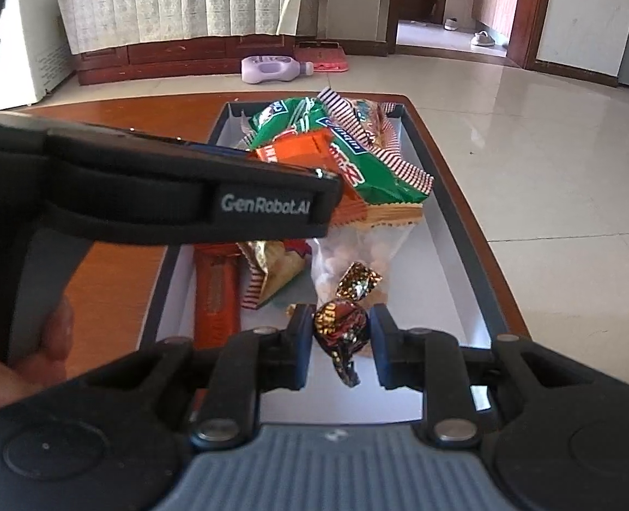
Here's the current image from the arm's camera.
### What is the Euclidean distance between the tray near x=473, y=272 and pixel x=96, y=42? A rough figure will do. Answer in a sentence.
The distance separating the tray near x=473, y=272 and pixel x=96, y=42 is roughly 2.1 m.

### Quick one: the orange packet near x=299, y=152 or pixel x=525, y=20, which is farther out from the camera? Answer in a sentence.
Looking at pixel x=525, y=20 and the orange packet near x=299, y=152, the one further back is pixel x=525, y=20.

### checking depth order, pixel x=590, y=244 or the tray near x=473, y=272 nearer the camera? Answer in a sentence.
Of pixel x=590, y=244 and the tray near x=473, y=272, the one in front from the camera's view is the tray near x=473, y=272.

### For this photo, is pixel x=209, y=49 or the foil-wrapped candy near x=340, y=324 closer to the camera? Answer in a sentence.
Of the two, pixel x=209, y=49 and the foil-wrapped candy near x=340, y=324, the one nearest the camera is the foil-wrapped candy near x=340, y=324.

